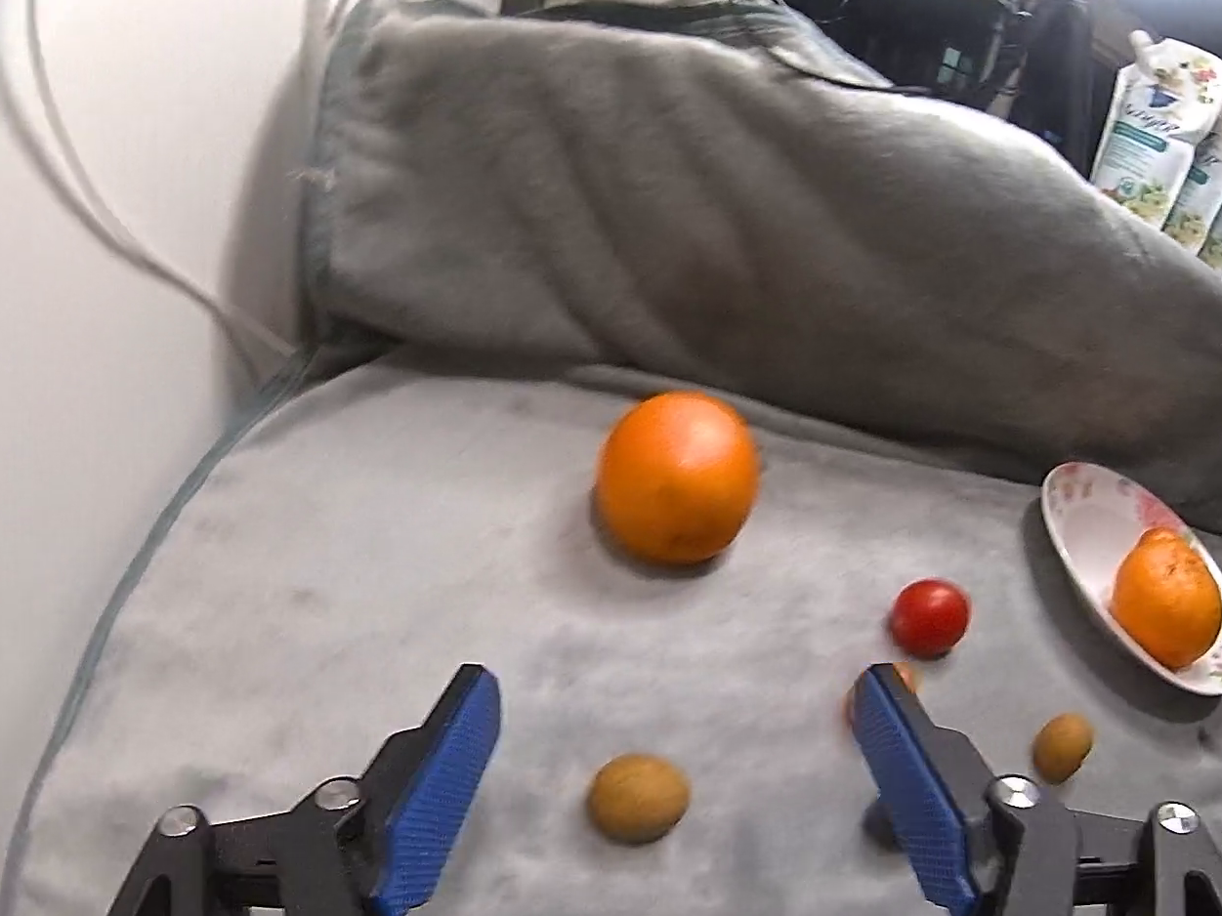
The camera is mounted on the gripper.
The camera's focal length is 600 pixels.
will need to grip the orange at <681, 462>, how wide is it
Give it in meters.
0.062 m
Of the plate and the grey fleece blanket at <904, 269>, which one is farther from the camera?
the plate
